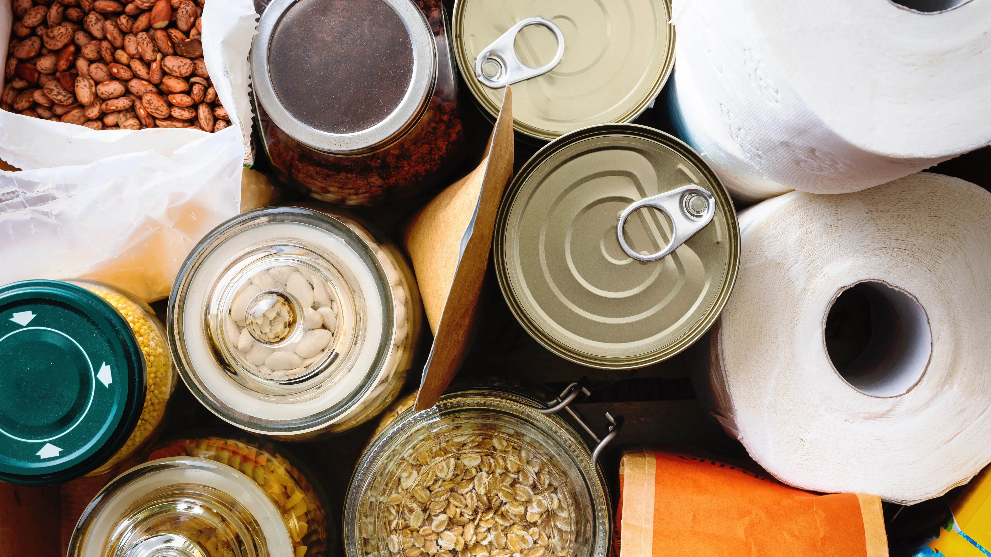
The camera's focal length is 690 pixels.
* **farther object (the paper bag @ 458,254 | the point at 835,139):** paper bag @ 458,254
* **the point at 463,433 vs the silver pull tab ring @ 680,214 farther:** point at 463,433
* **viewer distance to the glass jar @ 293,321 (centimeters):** 22.4
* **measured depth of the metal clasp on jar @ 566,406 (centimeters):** 25.8
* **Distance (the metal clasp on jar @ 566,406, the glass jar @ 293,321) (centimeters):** 10.4
